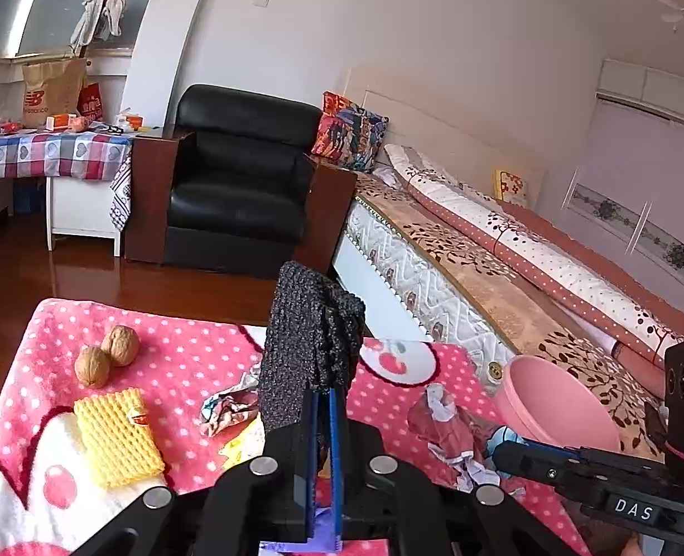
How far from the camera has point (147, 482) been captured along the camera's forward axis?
172mm

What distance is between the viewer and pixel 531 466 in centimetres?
14.6

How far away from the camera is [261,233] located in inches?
52.76

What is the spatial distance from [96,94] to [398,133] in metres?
1.76

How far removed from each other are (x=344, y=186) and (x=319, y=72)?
0.87m

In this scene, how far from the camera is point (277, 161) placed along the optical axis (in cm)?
161.9

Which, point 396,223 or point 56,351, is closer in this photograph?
point 56,351

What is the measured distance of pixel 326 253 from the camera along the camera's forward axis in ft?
4.90

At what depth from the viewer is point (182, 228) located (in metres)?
1.24

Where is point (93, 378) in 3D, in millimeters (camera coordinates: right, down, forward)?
(-197, 75, 212)

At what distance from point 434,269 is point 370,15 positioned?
1.68 meters

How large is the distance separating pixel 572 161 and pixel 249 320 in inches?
118.69

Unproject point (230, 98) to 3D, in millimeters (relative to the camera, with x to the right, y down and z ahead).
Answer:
(-557, -941, 1538)

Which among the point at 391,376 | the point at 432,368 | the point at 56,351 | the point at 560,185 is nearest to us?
the point at 56,351

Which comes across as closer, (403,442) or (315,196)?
(403,442)

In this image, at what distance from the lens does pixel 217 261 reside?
1347 mm

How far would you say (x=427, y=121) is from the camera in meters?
1.91

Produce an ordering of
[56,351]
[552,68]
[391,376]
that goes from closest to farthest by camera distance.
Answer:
[56,351] → [391,376] → [552,68]

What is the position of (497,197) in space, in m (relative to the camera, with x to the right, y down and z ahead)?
(1.091, -0.576, 2.193)

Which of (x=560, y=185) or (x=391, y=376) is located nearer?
(x=391, y=376)

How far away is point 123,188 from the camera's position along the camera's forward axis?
3.525 ft

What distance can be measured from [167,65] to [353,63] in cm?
103.2

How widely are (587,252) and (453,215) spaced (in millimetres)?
1010
